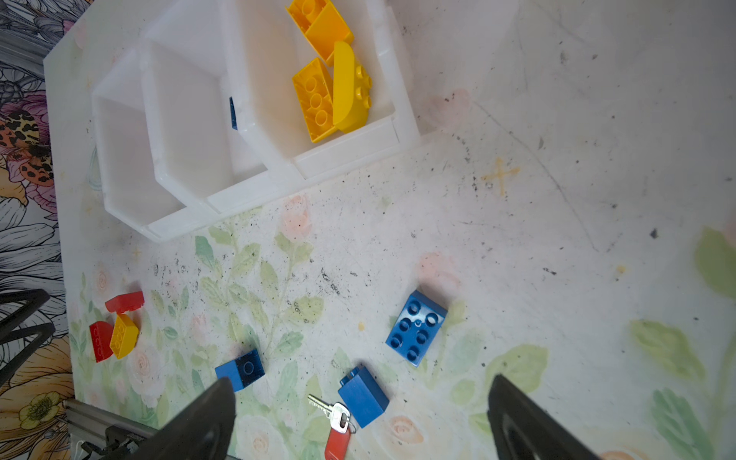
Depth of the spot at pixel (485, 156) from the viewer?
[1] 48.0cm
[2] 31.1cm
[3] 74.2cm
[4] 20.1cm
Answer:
4
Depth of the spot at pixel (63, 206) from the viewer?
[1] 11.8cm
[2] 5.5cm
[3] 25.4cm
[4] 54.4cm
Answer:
4
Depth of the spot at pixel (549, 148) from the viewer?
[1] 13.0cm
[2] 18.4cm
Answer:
2
